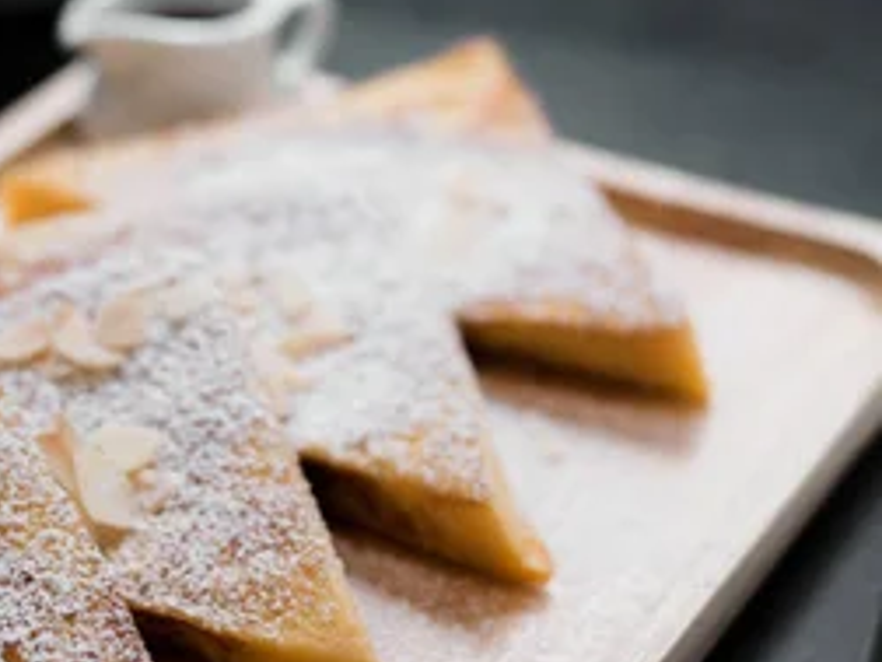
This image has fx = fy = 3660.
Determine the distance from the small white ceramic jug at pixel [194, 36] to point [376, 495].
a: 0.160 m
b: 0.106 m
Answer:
a
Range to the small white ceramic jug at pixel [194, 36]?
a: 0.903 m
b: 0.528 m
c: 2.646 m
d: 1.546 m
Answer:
a
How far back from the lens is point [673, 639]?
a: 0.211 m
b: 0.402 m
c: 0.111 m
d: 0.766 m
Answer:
d
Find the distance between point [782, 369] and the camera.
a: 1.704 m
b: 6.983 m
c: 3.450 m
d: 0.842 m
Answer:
d
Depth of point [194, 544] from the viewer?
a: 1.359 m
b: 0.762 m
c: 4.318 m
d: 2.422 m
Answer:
b
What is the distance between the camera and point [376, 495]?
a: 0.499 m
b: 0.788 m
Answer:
b
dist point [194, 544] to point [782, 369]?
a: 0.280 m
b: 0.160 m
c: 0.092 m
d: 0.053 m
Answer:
b
